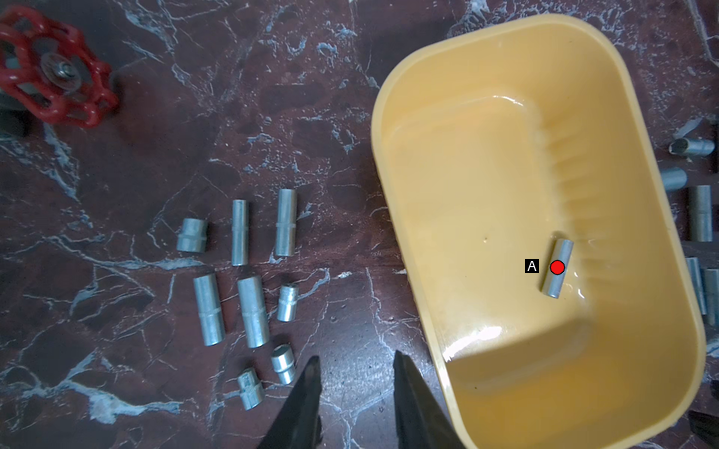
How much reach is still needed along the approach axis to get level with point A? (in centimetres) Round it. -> 10
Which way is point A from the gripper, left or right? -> right
